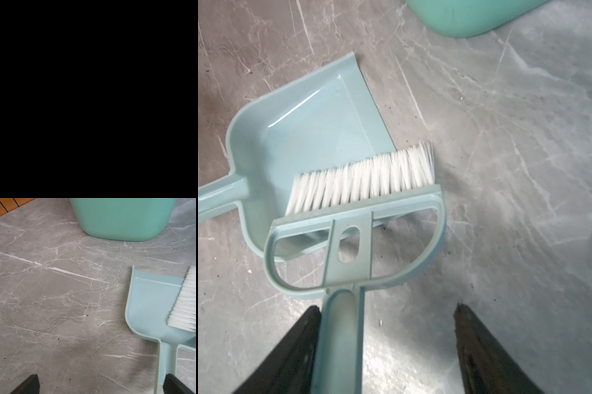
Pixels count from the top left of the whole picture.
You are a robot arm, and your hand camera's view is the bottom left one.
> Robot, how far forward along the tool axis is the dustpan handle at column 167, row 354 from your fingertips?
roughly 58 mm
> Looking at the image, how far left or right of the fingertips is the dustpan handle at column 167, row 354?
83 mm right
